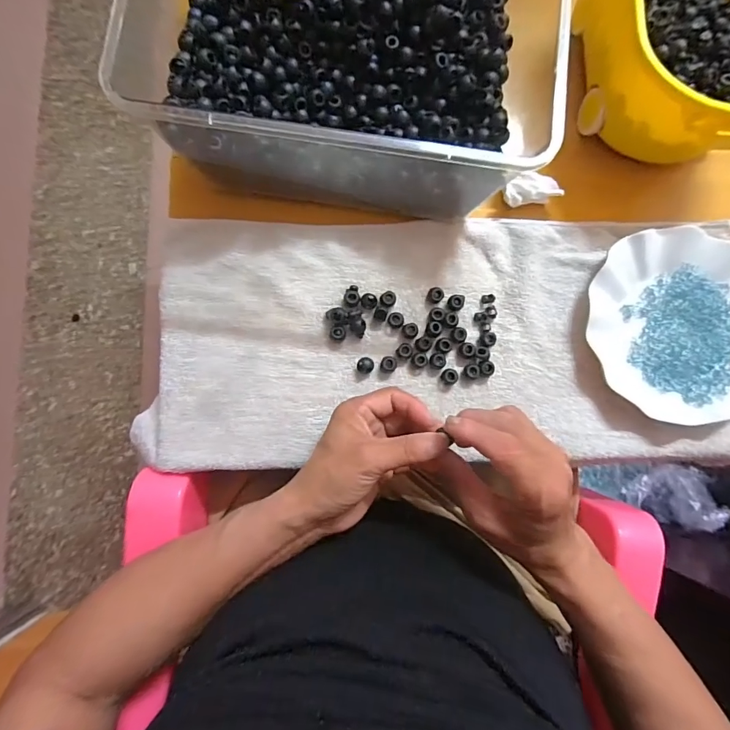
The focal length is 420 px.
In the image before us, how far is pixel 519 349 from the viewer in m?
0.405

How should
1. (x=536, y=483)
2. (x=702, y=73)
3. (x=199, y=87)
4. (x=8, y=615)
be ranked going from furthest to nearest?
(x=8, y=615), (x=702, y=73), (x=199, y=87), (x=536, y=483)

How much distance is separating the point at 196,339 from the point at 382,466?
0.212 m

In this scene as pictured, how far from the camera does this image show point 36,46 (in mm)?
1077

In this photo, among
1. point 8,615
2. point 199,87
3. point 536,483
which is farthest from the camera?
point 8,615

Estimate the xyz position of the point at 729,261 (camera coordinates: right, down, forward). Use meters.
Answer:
(0.351, -0.100, 0.404)

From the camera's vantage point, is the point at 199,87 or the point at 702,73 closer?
the point at 199,87

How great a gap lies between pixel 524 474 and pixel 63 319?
3.097 ft

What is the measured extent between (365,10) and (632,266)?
33.6cm

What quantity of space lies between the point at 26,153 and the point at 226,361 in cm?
93.8

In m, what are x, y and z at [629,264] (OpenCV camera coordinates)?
(0.255, -0.096, 0.404)

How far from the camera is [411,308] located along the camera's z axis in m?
0.402

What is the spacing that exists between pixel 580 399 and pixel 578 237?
0.530 ft

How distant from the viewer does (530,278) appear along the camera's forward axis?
409 mm

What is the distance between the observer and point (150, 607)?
12.27 inches

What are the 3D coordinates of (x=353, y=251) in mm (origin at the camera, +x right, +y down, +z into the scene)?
(-11, -110, 408)

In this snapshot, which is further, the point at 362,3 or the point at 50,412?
the point at 50,412

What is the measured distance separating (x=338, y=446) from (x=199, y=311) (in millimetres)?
190

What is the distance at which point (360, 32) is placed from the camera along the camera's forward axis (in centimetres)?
36.8

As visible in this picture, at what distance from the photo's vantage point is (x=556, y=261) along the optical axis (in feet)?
1.368

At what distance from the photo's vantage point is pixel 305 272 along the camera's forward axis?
1.318 ft

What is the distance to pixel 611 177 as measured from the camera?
0.509 m
